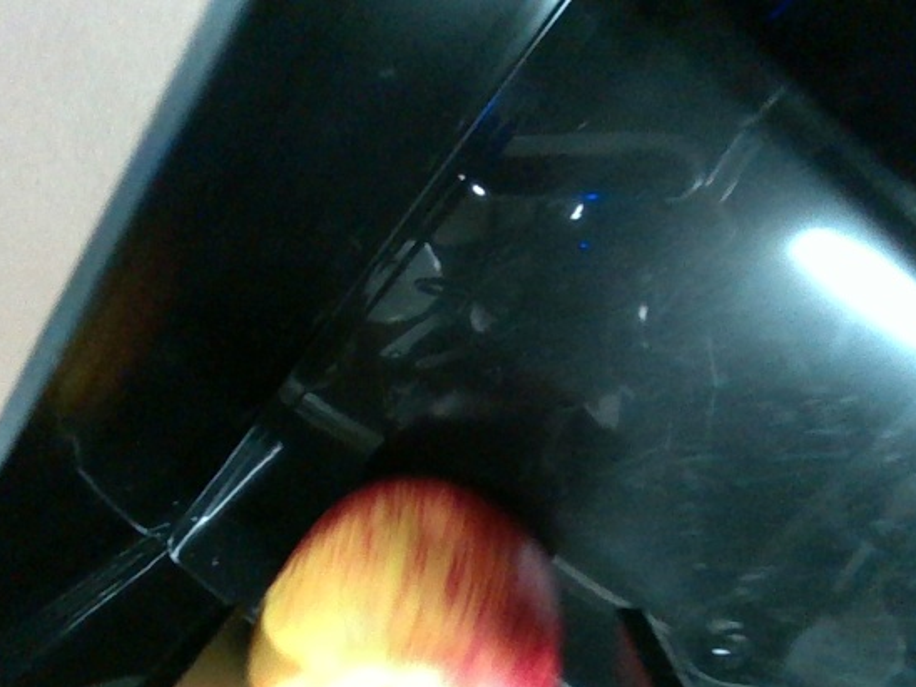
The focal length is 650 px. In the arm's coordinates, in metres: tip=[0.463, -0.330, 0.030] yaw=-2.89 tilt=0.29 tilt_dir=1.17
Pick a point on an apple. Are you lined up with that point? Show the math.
Apple: at (407, 647)
Where the gripper would land: (429, 653)
Offset right in the image ≈ 0.003 m
Offset up in the image ≈ 0.025 m
Image right, in the arm's axes = (cos(yaw), sin(yaw)) = (cos(-2.89), sin(-2.89)) = (-0.969, -0.249)
Image up, in the arm's axes = (-sin(yaw), cos(yaw)) = (0.249, -0.969)
Move = offset right × image right + offset up × image up = 0.003 × (-0.969, -0.249) + 0.025 × (0.249, -0.969) = (0.003, -0.025) m
New position = tip + move = (0.463, -0.330) + (0.003, -0.025) = (0.466, -0.355) m
Length of the move = √(0.003² + (-0.025)²) = 0.025 m
Lined up (within 0.02 m)? 0.025 ≥ 0.02, so no
